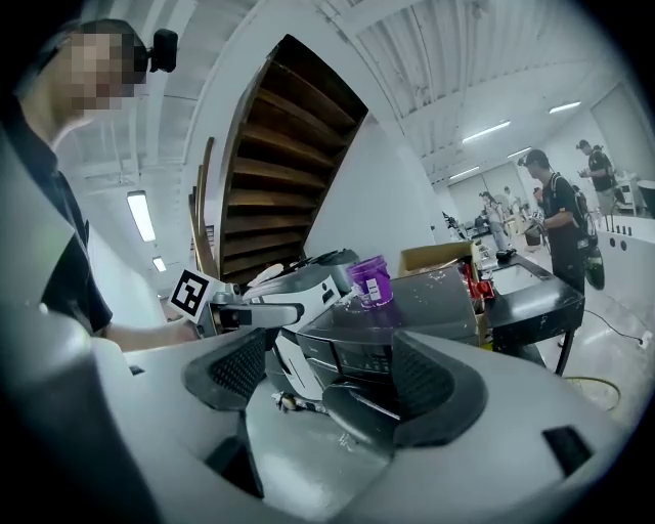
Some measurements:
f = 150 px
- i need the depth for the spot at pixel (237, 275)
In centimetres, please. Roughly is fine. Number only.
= 177
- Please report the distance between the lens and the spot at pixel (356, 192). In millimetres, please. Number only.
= 1691
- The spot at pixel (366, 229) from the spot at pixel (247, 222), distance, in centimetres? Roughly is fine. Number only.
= 128
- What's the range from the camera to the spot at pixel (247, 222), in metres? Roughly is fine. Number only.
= 1.41
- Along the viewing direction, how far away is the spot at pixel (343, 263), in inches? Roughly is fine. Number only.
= 58
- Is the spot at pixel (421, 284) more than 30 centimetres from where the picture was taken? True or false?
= true
